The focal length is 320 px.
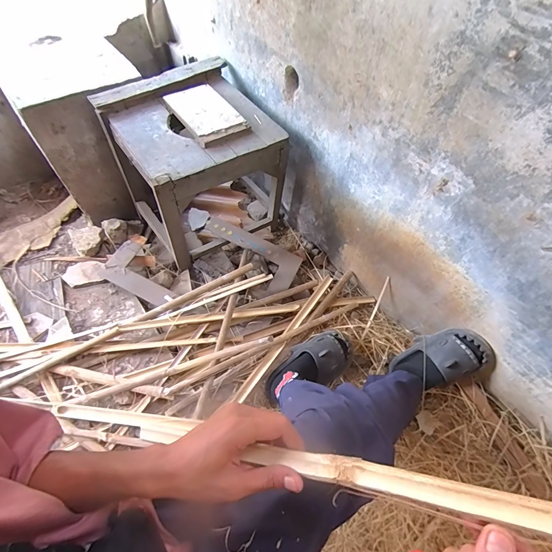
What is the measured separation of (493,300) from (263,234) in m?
0.804

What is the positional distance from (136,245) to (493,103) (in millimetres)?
1046

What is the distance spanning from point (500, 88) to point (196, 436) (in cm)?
67.6

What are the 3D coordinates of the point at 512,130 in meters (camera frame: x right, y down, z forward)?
(0.399, -0.247, 0.538)

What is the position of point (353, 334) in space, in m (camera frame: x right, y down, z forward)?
(0.249, 0.188, 1.019)

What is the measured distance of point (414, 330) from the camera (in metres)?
0.975

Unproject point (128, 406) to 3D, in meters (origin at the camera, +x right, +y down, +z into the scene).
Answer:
(-0.402, 0.358, 0.869)

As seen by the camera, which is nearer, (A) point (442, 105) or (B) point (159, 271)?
(A) point (442, 105)

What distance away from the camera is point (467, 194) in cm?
65.8

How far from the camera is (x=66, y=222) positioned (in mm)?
1200

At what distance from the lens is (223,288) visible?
40.01 inches

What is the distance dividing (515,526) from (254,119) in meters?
1.000

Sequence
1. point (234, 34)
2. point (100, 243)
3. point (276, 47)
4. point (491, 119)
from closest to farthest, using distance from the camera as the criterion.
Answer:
point (491, 119) → point (276, 47) → point (234, 34) → point (100, 243)

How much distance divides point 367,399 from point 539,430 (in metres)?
0.519

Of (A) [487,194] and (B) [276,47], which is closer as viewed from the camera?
(A) [487,194]

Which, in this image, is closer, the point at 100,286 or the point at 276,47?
the point at 276,47

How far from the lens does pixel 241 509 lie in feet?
1.398

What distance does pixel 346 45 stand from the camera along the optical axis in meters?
0.700

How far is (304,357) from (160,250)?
629 millimetres

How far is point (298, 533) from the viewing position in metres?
0.391

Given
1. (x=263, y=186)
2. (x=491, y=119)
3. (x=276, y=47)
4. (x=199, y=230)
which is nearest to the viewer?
(x=491, y=119)

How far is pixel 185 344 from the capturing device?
3.115 feet

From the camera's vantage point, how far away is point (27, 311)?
100.4cm
